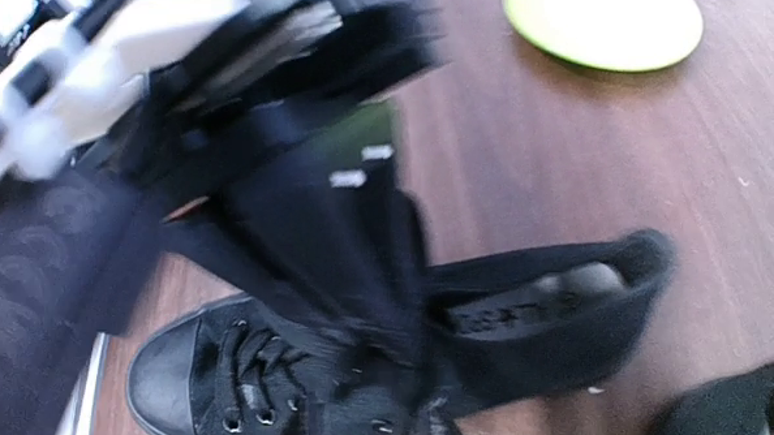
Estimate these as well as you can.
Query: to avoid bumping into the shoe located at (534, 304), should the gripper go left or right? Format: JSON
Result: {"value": "left"}
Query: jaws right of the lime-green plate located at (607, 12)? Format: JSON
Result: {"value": false}
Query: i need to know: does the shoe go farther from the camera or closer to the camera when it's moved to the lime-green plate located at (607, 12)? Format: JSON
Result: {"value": "farther"}
